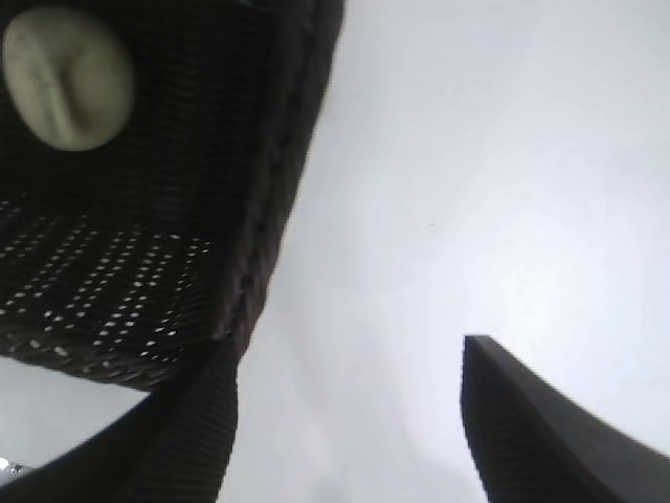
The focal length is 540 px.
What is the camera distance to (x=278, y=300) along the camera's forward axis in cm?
30.2

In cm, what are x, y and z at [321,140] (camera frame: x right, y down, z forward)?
(-0.9, -5.2, 28.1)

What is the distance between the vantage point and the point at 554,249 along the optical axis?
295 millimetres

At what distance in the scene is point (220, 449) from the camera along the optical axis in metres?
0.11

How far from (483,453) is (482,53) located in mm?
214

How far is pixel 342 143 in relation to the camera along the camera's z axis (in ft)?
0.92

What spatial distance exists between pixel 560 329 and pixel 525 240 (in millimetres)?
59

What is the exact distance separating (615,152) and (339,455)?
0.23m

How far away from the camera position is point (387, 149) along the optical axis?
280mm

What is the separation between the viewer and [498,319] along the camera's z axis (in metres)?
0.30

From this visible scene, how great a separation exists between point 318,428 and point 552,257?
167 mm

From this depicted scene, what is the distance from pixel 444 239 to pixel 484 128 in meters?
0.06

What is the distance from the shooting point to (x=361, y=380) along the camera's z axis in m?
0.32

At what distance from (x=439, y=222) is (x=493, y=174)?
0.04 m

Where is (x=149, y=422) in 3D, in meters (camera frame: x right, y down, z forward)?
(-0.030, 0.029, 0.084)

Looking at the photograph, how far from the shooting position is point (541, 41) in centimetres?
26.7

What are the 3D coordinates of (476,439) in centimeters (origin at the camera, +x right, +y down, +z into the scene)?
(2.8, 4.1, 11.0)

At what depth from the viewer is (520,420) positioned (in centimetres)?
8.8
